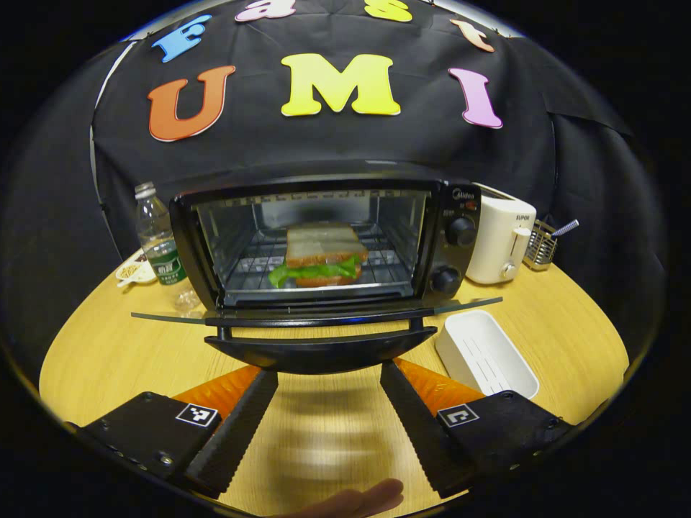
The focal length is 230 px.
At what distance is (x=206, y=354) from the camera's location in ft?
0.705

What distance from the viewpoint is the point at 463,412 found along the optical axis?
63mm

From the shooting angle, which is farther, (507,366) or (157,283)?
(157,283)

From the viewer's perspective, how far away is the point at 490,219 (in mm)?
268

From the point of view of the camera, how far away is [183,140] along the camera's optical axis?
45.6 centimetres

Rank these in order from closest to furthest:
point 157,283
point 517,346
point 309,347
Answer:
point 309,347, point 517,346, point 157,283

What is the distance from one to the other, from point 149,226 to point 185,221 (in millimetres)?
97

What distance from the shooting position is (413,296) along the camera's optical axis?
0.251 m

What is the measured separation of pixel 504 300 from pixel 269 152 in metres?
0.647

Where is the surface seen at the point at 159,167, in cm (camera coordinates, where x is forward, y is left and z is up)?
(47.4, 55.8, 32.2)

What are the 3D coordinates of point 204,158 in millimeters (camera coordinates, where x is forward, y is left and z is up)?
(504, 395, 328)

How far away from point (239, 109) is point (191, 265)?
0.542 m

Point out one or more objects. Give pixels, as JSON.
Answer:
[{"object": "sandwich", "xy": [322, 255]}]

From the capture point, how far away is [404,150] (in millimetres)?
577

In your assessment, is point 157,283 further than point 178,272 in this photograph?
Yes

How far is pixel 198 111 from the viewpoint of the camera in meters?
0.422

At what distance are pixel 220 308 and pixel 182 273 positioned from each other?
92 millimetres

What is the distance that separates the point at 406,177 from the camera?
0.626 feet
